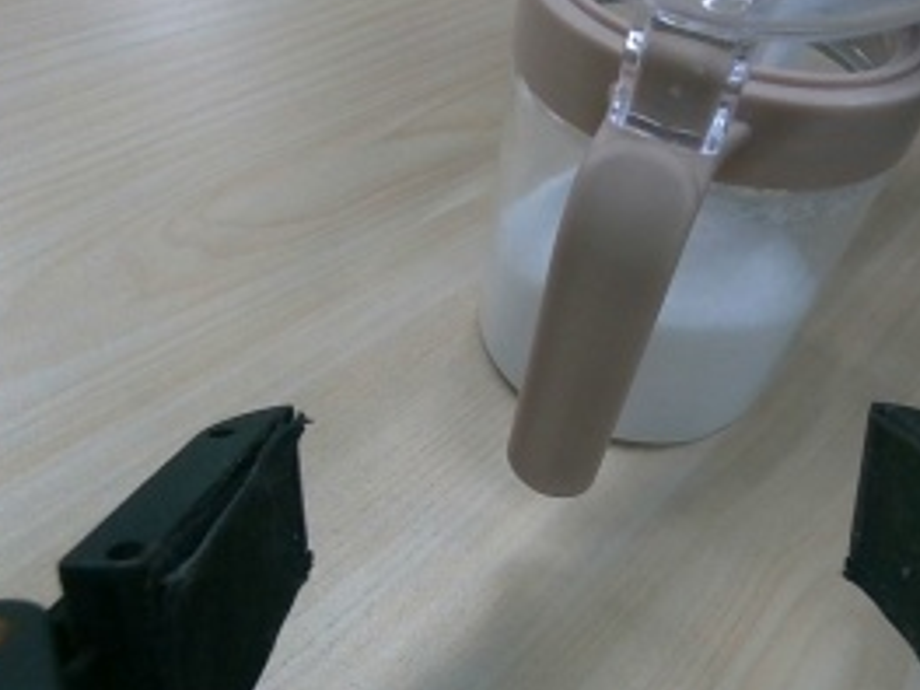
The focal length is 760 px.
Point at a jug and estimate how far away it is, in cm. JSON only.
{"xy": [718, 106], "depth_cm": 10.2}
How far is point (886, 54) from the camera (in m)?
0.13
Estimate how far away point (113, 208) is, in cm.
21.3
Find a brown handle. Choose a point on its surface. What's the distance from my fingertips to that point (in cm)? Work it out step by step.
Where the fingertips would meet: at (586, 443), depth ≈ 11.4 cm
Brown handle: at (641, 180), depth ≈ 10.2 cm
Ahead = object depth - fingertip depth = 10.2 - 11.4 = -1.2 cm
Right of the fingertips ≈ 0.7 cm
Down from the fingertips ≈ -3.6 cm
Distance = √(ahead² + right² + down²) = √((-1.2)² + 0.7² + (-3.6)²) = 3.9 cm
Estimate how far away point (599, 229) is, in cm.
10.5
